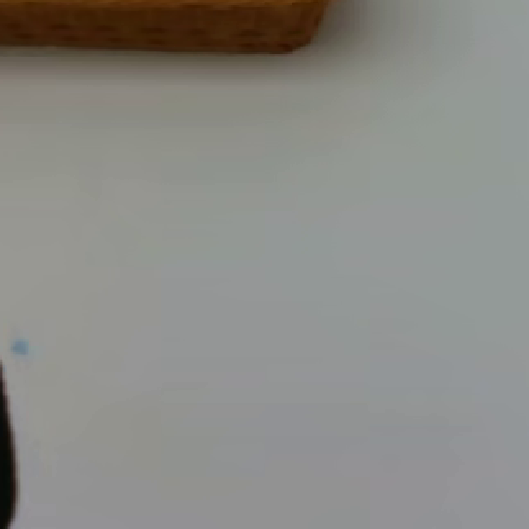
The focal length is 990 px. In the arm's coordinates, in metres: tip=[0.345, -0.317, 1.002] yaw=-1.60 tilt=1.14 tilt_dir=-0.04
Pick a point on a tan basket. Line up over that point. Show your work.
Tan basket: pixel (94, 13)
Where the gripper would land: below the image
Gap right in the image ≈ -0.123 m
Gap up in the image ≈ 0.324 m
Image right, in the arm's axes = (cos(yaw), sin(yaw)) = (cos(-1.60), sin(-1.60)) = (-0.029, -1.000)
Image up, in the arm's axes = (-sin(yaw), cos(yaw)) = (1.000, -0.029)
Move = gap right · image right + gap up · image up = -0.123 · (-0.029, -1.000) + 0.324 · (1.000, -0.029) = (0.328, 0.114) m
Goal = tip + move = (0.345, -0.317) + (0.328, 0.114) = (0.673, -0.203) m
Length of the move = √(0.328² + 0.114²) = 0.347 m
Lined up already (within 0.02 m)? 0.347 ≥ 0.02, so no
